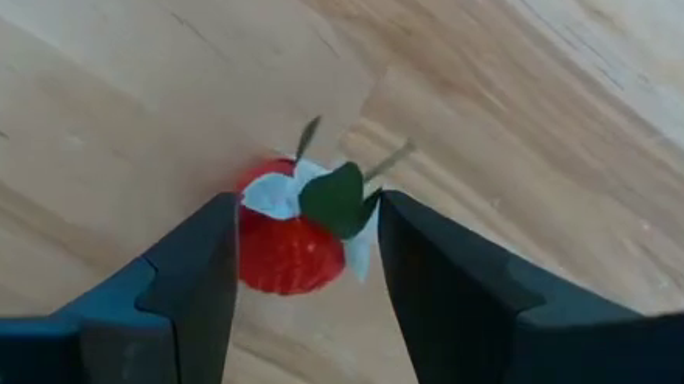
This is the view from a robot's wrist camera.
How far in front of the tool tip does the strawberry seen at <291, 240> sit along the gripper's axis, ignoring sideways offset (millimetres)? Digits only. 10
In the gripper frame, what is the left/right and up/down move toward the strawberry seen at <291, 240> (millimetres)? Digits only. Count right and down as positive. [-5, 13]
